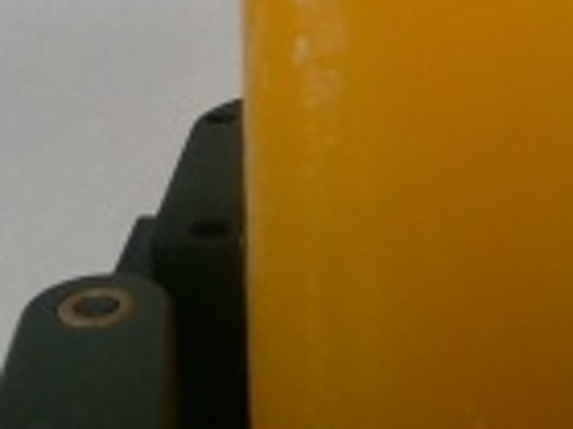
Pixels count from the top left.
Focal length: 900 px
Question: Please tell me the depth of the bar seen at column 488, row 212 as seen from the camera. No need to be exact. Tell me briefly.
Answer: Looks like 68 millimetres.

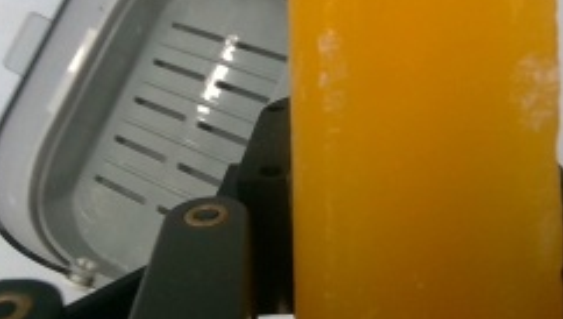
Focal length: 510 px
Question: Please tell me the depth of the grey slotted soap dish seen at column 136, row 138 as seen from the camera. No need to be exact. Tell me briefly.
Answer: Looks like 198 millimetres.

